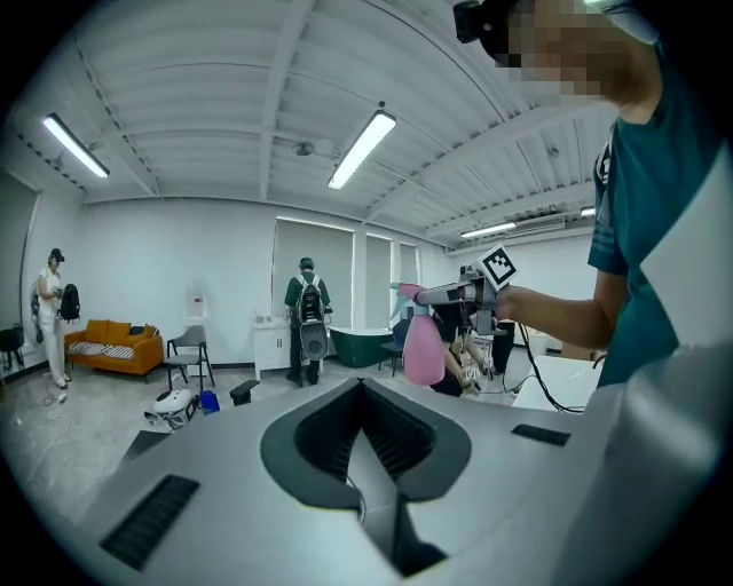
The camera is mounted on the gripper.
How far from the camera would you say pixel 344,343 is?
About 9.4 ft

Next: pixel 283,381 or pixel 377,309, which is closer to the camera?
Pixel 283,381

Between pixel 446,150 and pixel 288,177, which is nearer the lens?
Pixel 446,150

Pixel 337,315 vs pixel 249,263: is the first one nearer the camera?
No

